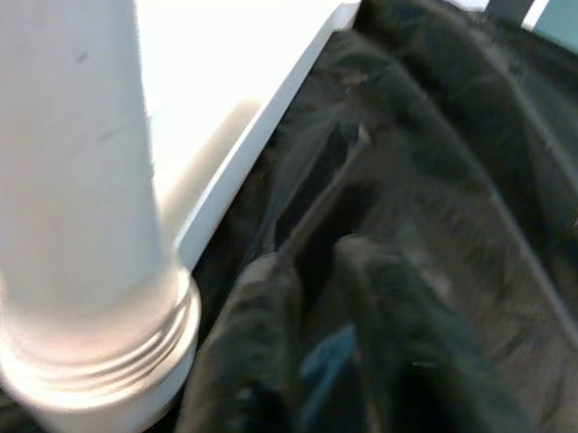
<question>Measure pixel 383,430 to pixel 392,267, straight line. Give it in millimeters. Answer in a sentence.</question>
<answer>Going straight from pixel 383,430 to pixel 392,267 covers 28 mm.</answer>
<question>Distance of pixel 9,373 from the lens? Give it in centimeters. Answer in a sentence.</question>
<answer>Pixel 9,373 has a depth from the camera of 9.9 cm.</answer>
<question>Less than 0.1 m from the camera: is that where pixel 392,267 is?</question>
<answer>Yes</answer>
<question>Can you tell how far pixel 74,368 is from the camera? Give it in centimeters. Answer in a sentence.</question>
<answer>Seen from the camera, pixel 74,368 lies at a depth of 9.6 cm.</answer>
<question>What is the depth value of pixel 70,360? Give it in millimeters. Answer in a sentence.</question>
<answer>Pixel 70,360 is at a depth of 96 mm.</answer>
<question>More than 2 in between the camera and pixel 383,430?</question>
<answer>Yes</answer>
